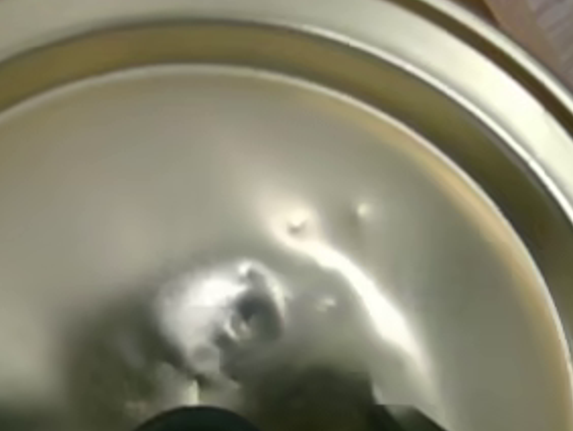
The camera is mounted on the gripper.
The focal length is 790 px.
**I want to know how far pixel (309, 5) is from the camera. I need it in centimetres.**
Roughly 12.6 cm from the viewpoint.

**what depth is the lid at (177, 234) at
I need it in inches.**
Looks like 5.0 in.

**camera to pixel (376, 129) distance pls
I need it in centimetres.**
Approximately 13.4 cm.

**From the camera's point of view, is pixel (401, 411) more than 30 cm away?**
no

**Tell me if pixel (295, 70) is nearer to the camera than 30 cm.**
yes

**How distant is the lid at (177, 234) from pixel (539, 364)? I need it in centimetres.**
Just about 6.6 cm.

